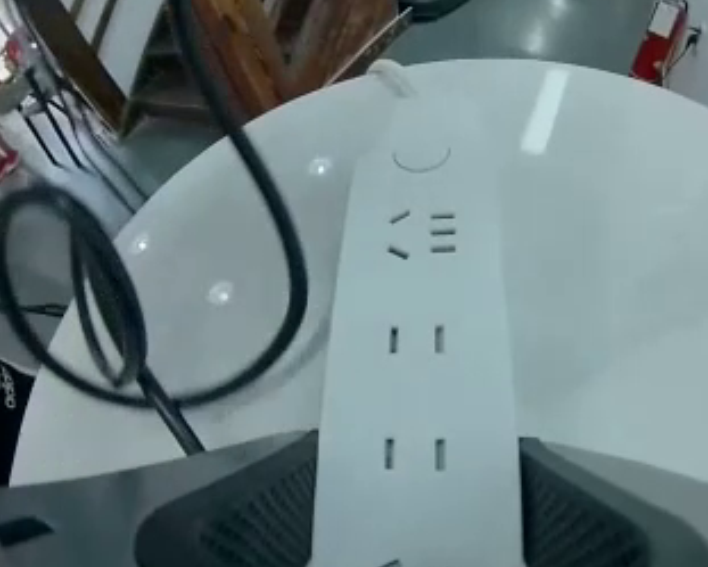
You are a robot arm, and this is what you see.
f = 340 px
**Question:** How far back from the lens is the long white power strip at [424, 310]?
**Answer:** Looks like 9.8 cm.

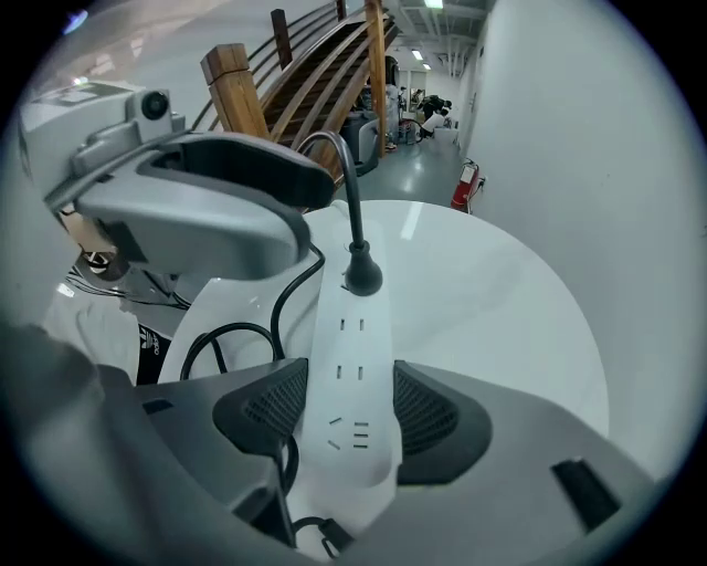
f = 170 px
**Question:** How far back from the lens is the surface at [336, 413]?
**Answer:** Looks like 8.1 cm.

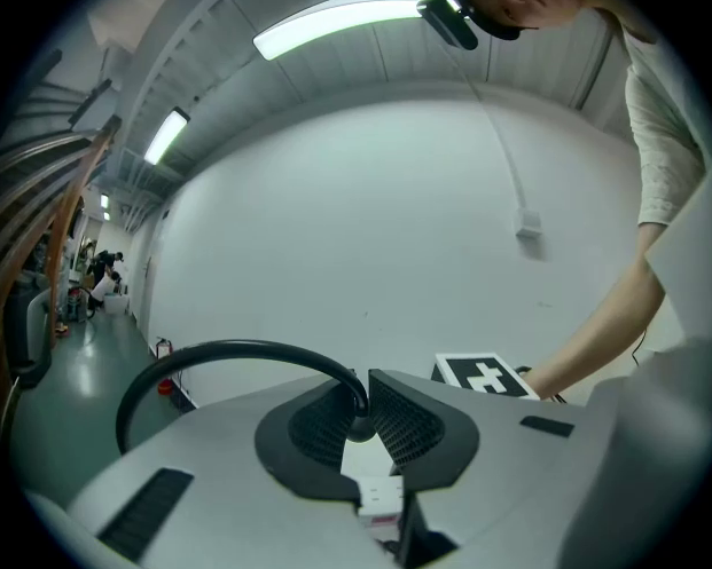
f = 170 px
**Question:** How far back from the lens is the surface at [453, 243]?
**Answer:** Looks like 50.9 cm.

